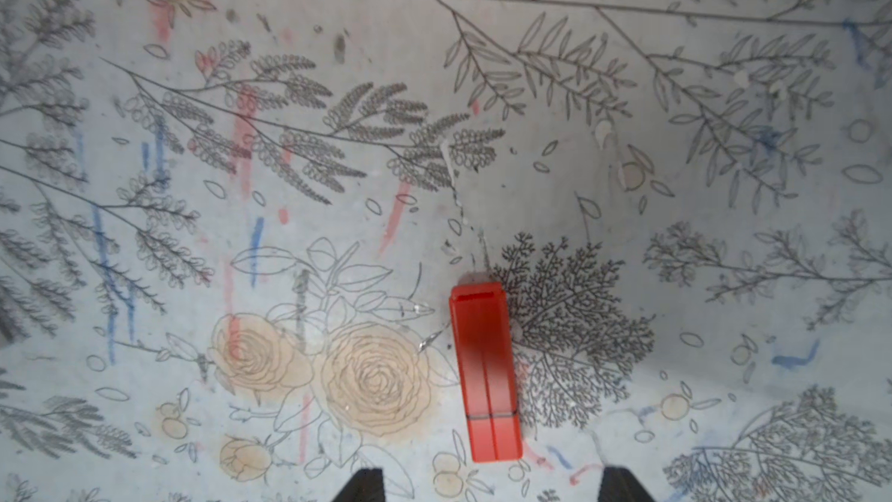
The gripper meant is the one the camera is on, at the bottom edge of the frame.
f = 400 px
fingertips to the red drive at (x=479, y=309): left 5 millimeters, then up 22 millimeters, then forward 38 millimeters
